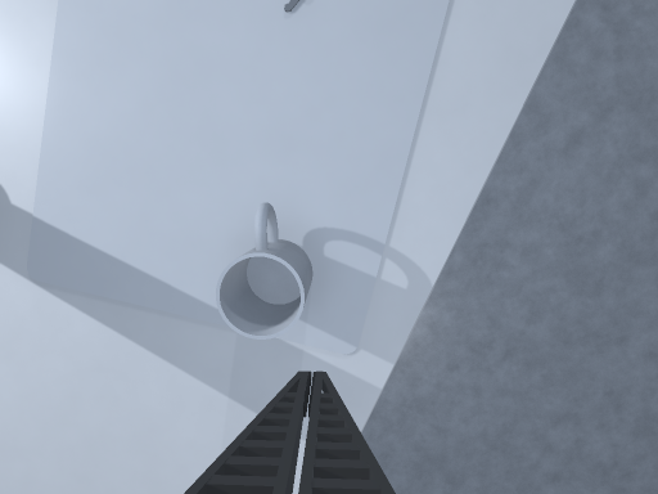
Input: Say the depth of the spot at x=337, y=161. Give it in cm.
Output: about 34.1 cm
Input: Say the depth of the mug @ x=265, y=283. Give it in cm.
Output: about 35.6 cm
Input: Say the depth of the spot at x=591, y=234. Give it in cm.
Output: about 110.8 cm
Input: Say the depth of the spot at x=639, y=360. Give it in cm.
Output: about 116.0 cm
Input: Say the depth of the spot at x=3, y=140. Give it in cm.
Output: about 35.0 cm
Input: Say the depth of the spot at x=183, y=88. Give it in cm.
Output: about 33.6 cm
